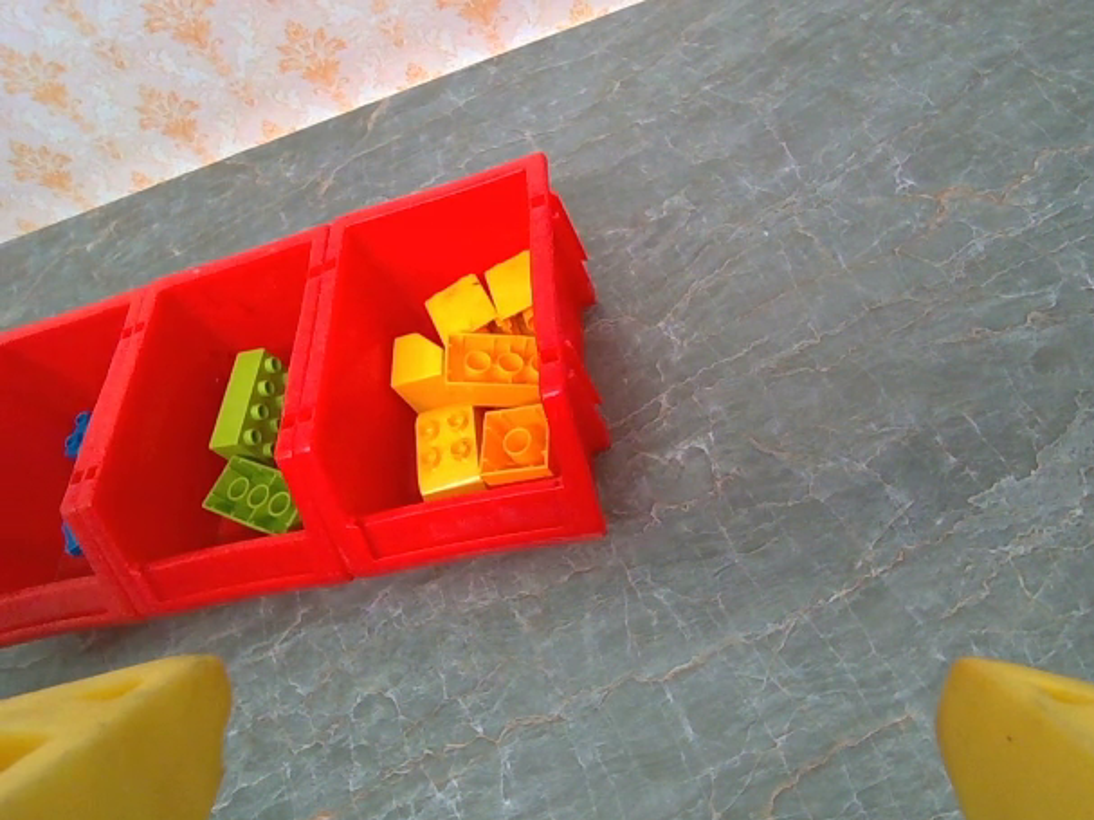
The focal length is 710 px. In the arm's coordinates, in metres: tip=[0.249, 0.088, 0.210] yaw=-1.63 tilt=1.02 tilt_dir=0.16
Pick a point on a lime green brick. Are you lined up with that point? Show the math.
Lime green brick: pixel (246, 428)
Spot straight below the gripper: (776, 782)
Error right in the image: about -0.253 m
Error up in the image: about 0.177 m
Image right, in the arm's axes = (cos(yaw), sin(yaw)) = (cos(-1.63), sin(-1.63)) = (-0.059, -0.998)
Image up, in the arm's axes = (-sin(yaw), cos(yaw)) = (0.998, -0.059)
Move = error right * image right + error up * image up = -0.253 * (-0.059, -0.998) + 0.177 * (0.998, -0.059) = (0.192, 0.242) m
Target = tip + move = (0.249, 0.088) + (0.192, 0.242) = (0.441, 0.330) m
Distance to move = sqrt(0.192^2 + 0.242^2) = 0.309 m
Lined up (within 0.02 m)? 0.309 >= 0.02, so no
